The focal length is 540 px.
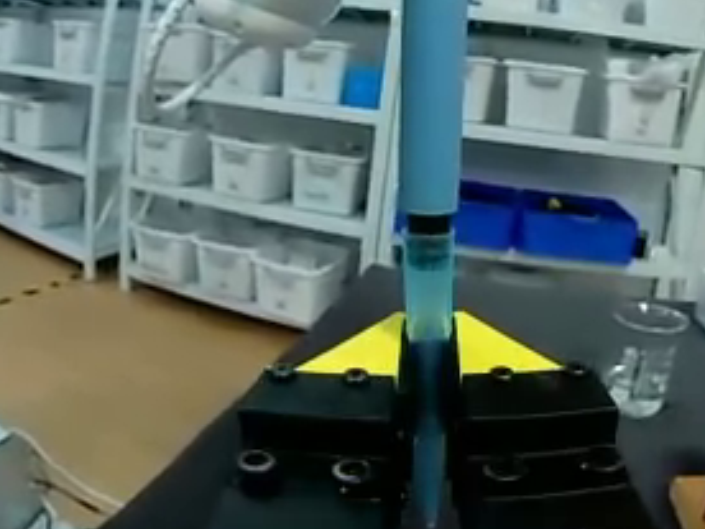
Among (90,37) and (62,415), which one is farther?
(90,37)

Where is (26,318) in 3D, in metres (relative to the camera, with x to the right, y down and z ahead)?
(-1.318, 0.302, 1.912)

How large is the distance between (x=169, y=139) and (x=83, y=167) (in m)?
0.614

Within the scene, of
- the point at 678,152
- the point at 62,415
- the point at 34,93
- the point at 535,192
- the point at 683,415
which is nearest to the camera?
the point at 683,415

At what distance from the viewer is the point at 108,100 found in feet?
7.952

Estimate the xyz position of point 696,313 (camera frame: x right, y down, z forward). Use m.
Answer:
(0.430, 0.087, 0.594)

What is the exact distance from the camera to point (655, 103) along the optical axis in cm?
155.2

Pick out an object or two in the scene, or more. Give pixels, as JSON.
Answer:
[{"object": "blue shaft", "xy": [427, 37]}, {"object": "beaker", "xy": [644, 353]}]

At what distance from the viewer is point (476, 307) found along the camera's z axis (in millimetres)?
639

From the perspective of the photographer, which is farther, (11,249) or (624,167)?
(11,249)

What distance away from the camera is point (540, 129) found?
1.742m

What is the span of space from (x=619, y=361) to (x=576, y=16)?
1661 mm

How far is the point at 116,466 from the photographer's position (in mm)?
1292

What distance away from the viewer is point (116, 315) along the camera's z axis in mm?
2141

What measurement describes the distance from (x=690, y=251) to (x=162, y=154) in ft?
6.999

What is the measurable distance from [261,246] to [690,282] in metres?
1.700

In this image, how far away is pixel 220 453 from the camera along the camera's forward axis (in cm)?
32.4

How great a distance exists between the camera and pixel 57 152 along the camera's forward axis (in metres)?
2.493
